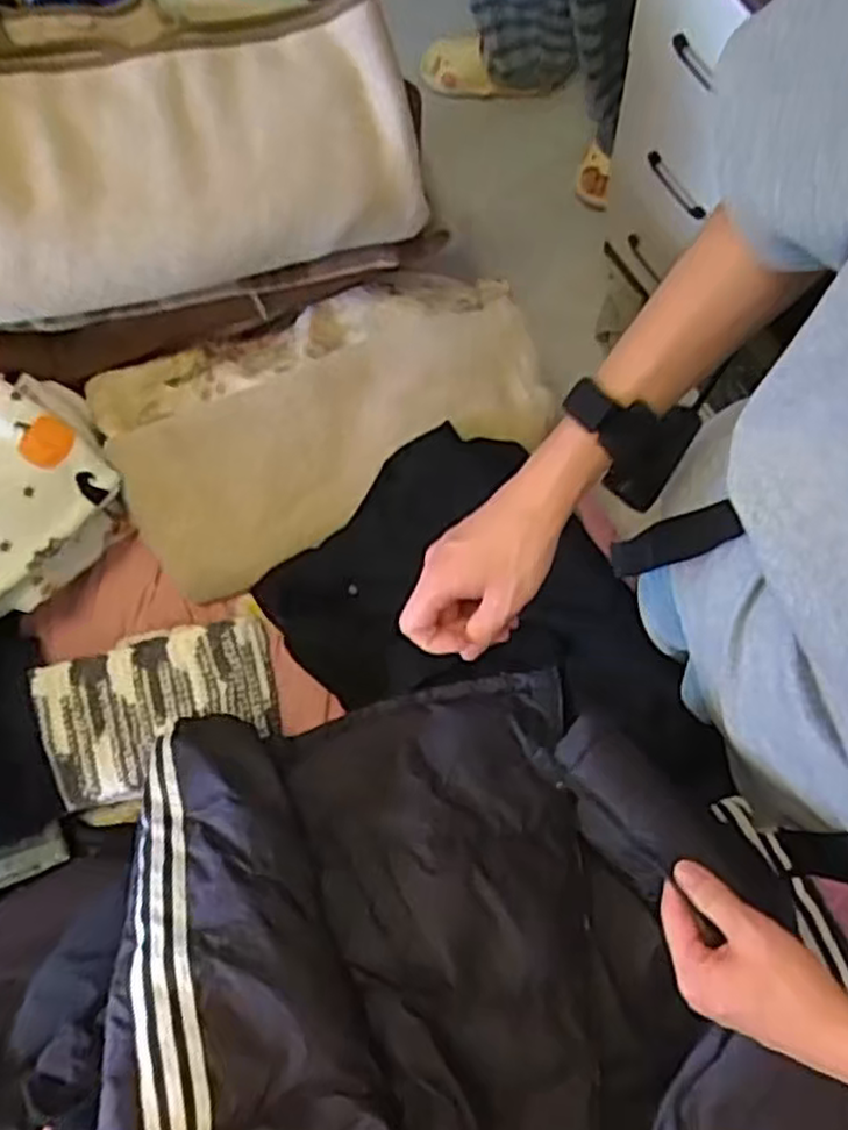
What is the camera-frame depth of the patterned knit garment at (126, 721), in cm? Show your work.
Edges: (42, 745), (274, 670)
Actual size across the line of sight ≈ 27.9 cm
Apparent size = √((274 − 42)² + (745 − 670)²) = 244 px
Focal length ≈ 880 px
Depth = focal length × actual size ÷ apparent size = 880 × 27.9 ÷ 244 = 100.6 cm
